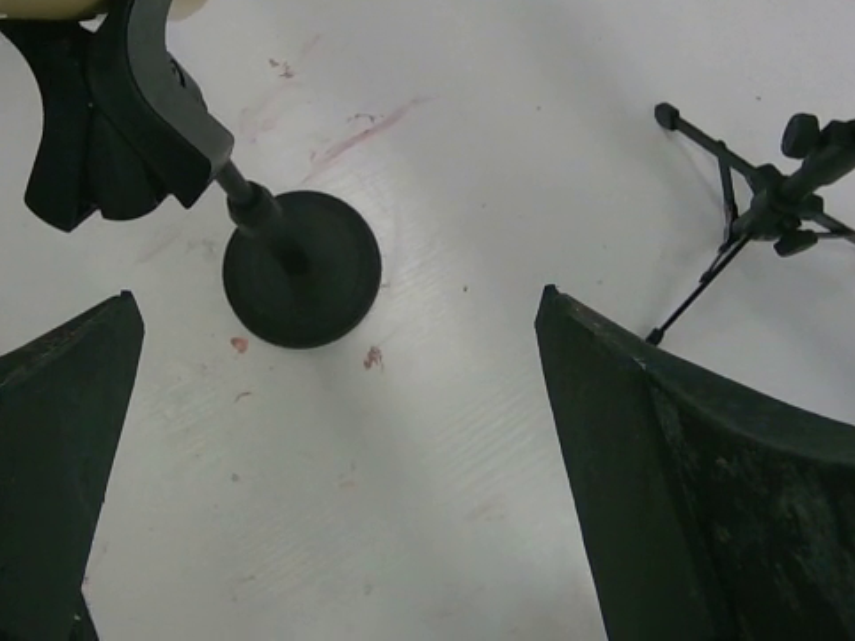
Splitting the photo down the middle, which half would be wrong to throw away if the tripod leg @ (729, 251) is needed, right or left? Right.
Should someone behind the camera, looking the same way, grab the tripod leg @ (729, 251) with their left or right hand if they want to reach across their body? Left.
